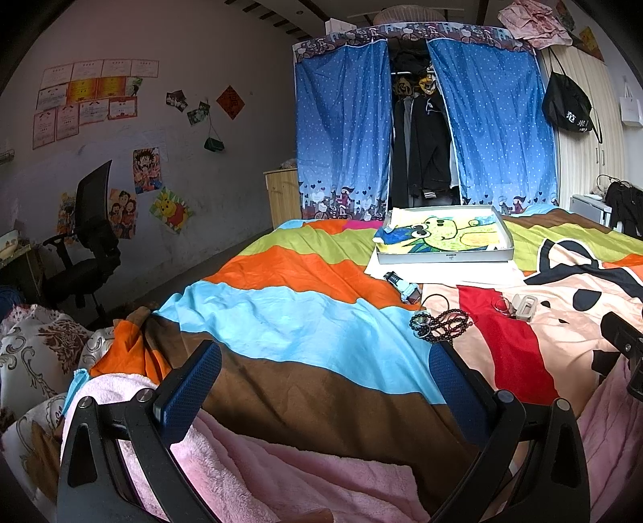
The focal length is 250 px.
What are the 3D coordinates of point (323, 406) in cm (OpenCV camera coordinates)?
(0.1, 15.4, 25.1)

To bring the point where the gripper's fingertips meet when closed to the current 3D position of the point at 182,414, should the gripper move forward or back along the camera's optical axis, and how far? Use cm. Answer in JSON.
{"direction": "back", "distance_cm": 6.4}

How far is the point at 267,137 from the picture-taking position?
8.836ft

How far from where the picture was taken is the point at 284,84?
274.9 centimetres

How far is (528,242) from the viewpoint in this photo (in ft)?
1.65

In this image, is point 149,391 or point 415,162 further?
point 415,162

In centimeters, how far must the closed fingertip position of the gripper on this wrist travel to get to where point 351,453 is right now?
16.8

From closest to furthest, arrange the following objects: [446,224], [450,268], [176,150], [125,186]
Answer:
[450,268] < [446,224] < [125,186] < [176,150]

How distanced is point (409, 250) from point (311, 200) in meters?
1.08

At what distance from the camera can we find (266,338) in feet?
1.24

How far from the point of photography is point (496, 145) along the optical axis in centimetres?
97.4

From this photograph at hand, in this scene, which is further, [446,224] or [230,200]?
[230,200]

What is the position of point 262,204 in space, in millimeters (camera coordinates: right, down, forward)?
(-727, -794, 2823)

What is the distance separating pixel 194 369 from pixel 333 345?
28.2 centimetres

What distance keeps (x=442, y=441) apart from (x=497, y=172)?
4.548 ft

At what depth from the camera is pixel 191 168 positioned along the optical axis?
6.185 ft

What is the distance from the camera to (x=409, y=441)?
0.21 meters

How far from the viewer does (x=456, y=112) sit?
0.98 meters

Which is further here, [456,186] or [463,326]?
[456,186]

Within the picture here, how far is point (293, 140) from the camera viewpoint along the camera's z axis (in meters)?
3.11

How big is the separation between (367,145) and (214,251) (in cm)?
175.9

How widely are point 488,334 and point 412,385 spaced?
160mm

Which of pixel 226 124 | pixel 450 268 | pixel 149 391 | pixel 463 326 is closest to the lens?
pixel 149 391

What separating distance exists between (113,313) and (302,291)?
6.001 feet

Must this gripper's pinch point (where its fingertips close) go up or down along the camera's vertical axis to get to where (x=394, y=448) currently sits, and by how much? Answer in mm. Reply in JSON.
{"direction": "down", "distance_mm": 150}

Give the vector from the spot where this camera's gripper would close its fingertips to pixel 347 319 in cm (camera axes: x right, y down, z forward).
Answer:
(4.2, 4.6, 28.0)

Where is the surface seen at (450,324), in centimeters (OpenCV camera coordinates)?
(21.9, 9.0, 37.7)
